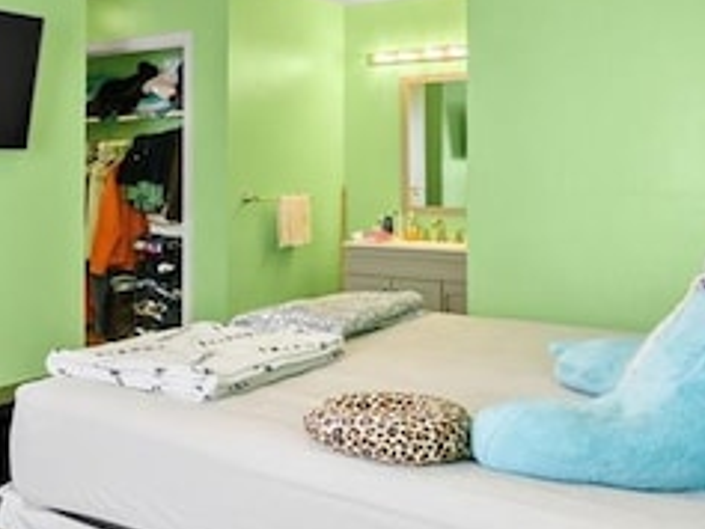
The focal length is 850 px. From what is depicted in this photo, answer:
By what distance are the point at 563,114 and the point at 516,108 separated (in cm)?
18

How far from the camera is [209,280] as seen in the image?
461 cm

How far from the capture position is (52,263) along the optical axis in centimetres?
367

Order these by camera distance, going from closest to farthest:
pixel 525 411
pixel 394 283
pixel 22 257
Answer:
pixel 525 411
pixel 22 257
pixel 394 283

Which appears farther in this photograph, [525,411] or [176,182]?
[176,182]

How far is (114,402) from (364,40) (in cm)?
396

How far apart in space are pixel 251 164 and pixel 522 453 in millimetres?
3263

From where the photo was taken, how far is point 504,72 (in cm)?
374

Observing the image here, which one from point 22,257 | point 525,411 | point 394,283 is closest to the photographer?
point 525,411

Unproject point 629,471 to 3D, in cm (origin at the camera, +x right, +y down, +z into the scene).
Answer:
(43, 33, 160)

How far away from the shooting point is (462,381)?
2.29 m

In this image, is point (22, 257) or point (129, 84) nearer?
point (22, 257)

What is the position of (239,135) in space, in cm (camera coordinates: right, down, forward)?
(-62, -70, 453)

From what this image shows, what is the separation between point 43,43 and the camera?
3.50 metres

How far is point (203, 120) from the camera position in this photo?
4.51m

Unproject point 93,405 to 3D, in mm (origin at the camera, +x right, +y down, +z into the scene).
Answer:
(-590, 322, 1877)

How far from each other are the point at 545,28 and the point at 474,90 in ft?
1.20

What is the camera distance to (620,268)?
11.9 ft

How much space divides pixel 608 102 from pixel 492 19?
57 cm

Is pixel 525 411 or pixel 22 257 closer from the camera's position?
pixel 525 411

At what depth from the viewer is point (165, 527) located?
5.78 ft

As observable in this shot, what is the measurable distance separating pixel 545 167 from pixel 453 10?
179 centimetres

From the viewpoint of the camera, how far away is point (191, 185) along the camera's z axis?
15.1 ft
